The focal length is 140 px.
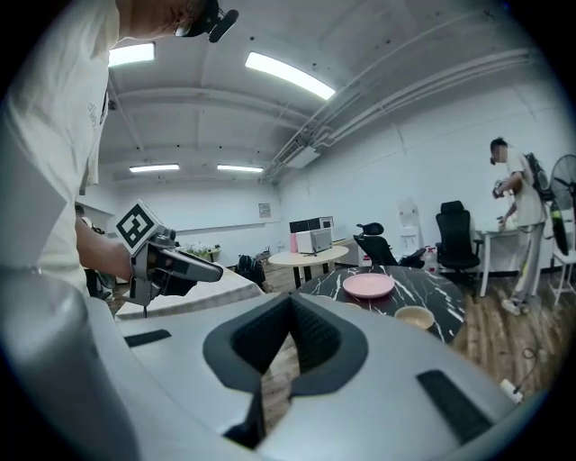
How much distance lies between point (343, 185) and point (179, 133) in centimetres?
384.9

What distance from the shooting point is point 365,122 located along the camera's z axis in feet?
5.959

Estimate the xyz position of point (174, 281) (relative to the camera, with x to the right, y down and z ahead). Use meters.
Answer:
(-0.206, 0.095, 0.190)

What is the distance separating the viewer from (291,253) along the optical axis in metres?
1.783

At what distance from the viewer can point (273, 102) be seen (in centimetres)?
200.5

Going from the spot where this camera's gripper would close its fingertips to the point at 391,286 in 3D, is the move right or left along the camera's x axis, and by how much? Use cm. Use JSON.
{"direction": "right", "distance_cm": 45.0}

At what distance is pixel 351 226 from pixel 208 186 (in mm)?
4380

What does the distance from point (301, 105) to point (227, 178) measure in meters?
3.153

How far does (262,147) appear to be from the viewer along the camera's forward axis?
3368 mm

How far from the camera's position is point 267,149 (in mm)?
3494

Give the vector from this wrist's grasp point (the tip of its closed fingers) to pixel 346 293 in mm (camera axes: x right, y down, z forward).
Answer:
(282, 261, 485)

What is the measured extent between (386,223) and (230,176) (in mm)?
4538

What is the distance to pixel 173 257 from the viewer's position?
168 millimetres

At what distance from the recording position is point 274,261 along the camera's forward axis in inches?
56.37

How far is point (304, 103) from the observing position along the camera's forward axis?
215.3cm

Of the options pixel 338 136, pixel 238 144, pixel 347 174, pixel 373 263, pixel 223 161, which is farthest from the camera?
pixel 223 161

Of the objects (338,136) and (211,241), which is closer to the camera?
(338,136)

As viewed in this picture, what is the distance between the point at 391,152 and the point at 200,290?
313.1 centimetres

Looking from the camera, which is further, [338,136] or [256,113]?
[338,136]

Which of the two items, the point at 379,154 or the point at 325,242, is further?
the point at 379,154

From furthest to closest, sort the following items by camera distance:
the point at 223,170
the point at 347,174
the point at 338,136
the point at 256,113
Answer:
1. the point at 223,170
2. the point at 347,174
3. the point at 338,136
4. the point at 256,113

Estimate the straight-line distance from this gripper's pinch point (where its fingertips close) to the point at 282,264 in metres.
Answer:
1.227

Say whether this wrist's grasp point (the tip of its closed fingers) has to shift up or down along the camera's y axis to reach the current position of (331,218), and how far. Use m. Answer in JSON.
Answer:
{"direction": "up", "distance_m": 0.258}

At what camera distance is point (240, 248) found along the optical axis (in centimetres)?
449.4

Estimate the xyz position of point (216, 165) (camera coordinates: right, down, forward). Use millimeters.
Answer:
(-2210, -1894, 3593)

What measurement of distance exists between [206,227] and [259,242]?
189.2 centimetres

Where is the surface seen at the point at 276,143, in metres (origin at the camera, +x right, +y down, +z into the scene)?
(-0.354, -2.280, 3.317)
